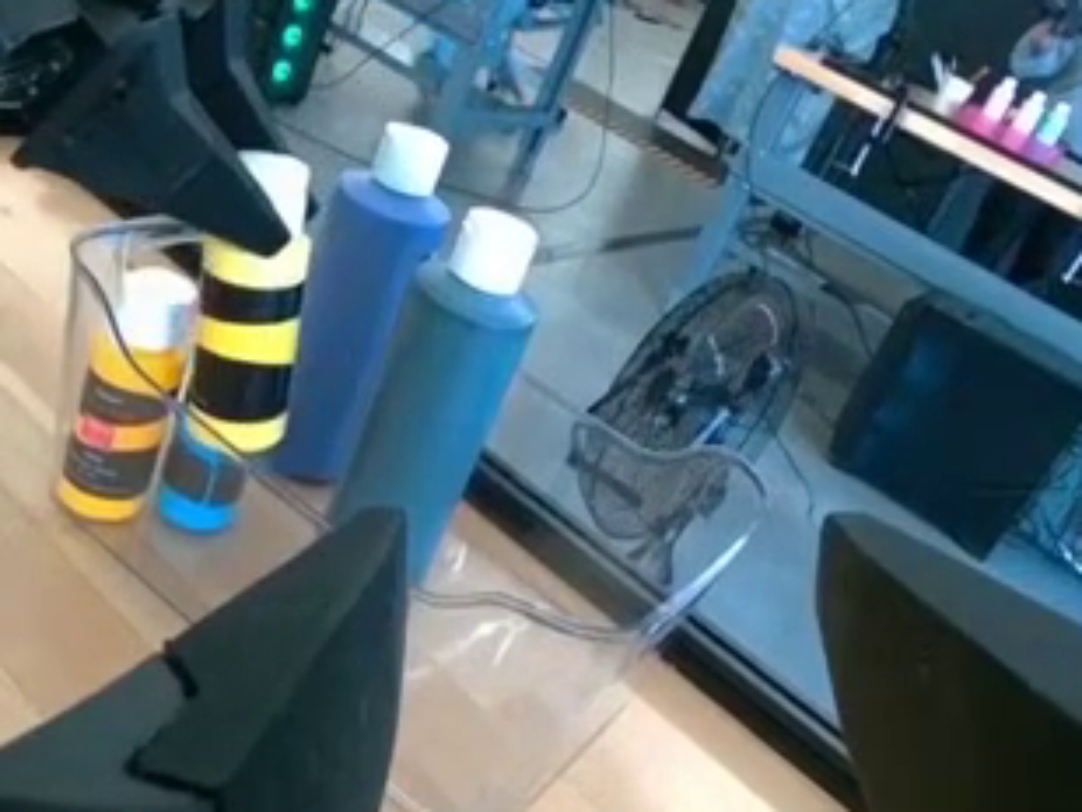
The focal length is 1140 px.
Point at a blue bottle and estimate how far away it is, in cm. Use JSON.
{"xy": [467, 316], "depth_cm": 38.7}
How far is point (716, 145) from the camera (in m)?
4.731
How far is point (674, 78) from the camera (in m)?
4.892
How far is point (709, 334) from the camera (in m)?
2.108
